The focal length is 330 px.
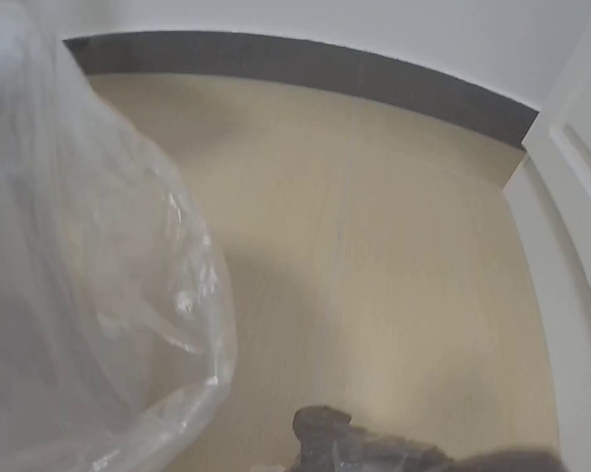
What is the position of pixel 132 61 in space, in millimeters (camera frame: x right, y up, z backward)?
(-347, 405, -676)

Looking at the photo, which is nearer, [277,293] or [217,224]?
[277,293]

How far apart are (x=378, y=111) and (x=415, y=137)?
0.333 feet

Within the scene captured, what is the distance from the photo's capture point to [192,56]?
26.12 inches

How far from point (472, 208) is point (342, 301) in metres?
0.283

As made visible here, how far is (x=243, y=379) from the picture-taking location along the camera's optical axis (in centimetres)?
24.5

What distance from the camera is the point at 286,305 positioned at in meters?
0.302

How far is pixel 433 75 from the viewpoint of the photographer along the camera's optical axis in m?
0.616

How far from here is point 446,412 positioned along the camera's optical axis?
0.795 feet

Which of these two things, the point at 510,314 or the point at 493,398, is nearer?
the point at 493,398

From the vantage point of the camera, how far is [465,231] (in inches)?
16.61

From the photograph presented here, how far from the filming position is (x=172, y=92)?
61.9 centimetres

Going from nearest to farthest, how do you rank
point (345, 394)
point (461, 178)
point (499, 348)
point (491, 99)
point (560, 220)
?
point (345, 394) < point (499, 348) < point (560, 220) < point (461, 178) < point (491, 99)

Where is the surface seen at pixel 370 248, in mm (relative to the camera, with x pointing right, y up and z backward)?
(83, -12, -370)

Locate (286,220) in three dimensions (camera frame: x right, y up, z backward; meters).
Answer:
(-0.010, 0.018, -0.384)

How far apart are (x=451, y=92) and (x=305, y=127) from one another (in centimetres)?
32.1

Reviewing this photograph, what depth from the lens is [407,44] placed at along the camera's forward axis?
0.591 meters

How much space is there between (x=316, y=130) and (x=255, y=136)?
0.331 ft

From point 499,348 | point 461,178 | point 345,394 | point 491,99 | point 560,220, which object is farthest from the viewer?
point 491,99

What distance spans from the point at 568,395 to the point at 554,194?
0.236 meters

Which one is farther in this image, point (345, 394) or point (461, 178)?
point (461, 178)

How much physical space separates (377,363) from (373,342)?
0.022 meters

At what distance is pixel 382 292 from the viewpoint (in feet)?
1.073
